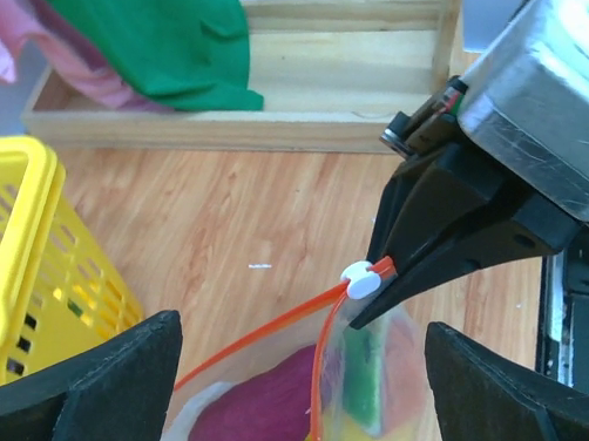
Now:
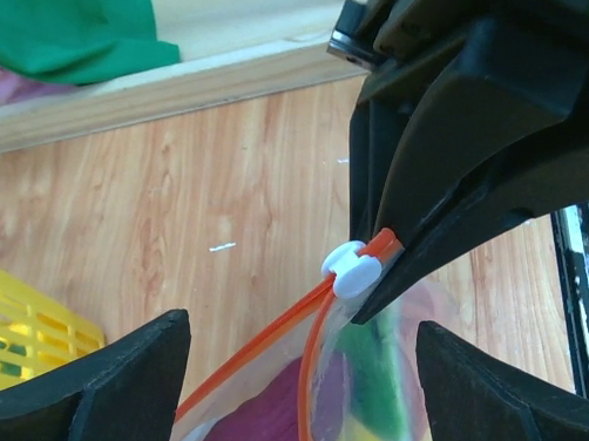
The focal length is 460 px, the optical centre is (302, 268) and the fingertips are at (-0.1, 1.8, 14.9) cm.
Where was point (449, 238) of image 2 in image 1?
[428, 273]
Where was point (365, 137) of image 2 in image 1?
[391, 198]
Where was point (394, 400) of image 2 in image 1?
[373, 396]
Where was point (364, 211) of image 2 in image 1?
[378, 244]
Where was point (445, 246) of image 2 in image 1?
[424, 279]
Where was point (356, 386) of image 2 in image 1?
[346, 379]
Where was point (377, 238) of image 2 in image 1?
[381, 262]
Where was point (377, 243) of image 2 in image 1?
[380, 265]
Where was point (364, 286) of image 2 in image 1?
[367, 292]
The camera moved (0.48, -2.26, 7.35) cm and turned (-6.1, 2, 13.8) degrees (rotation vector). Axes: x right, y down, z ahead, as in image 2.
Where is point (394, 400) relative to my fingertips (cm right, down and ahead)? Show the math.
Match in image 1: (373, 396)
Lens distortion: small
Without the rotation = (373, 396) rotated by (6.1, -2, -13.8) degrees = (377, 326)
Disparity in y = 326 - 400 = -74 px
Pixels from centre = 326 - 268 = 58 px
Depth = (focal length * move down - pixels from centre * move ahead) / disparity = (460 * (-2.26) - 58 * 7.35) / (-74) = (-1039.6 - 426.3) / (-74) = -1465.9 / (-74) = 19.8 cm
Right of the camera = (x - centre x) * depth / focal length = (394 - 302) * 19.8 / 460 = 4.0 cm
Down from the camera = (y - centre y) * depth / focal length = (400 - 268) * 19.8 / 460 = 5.7 cm
Offset = (right, down, depth) - fingertips = (4.0, 5.7, 19.8) - (-0.1, 1.8, 14.9) = (4.1, 3.9, 4.9) cm
Between the fingers? no
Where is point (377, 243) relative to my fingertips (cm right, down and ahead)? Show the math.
Match in image 1: (380, 265)
Lens distortion: small
Without the rotation = (380, 265) rotated by (6.1, -2, -13.8) degrees = (355, 200)
Disparity in y = 200 - 243 = -43 px
Pixels from centre = 200 - 268 = -68 px
Depth = (focal length * move down - pixels from centre * move ahead) / disparity = (460 * (-2.26) - (-68) * 7.35) / (-43) = (-1039.6 - (-499.8)) / (-43) = -539.8 / (-43) = 12.6 cm
Right of the camera = (x - centre x) * depth / focal length = (377 - 302) * 12.6 / 460 = 2.1 cm
Down from the camera = (y - centre y) * depth / focal length = (243 - 268) * 12.6 / 460 = -0.7 cm
Offset = (right, down, depth) - fingertips = (2.1, -0.7, 12.6) - (-0.1, 1.8, 14.9) = (2.2, -2.5, -2.3) cm
Between the fingers? no
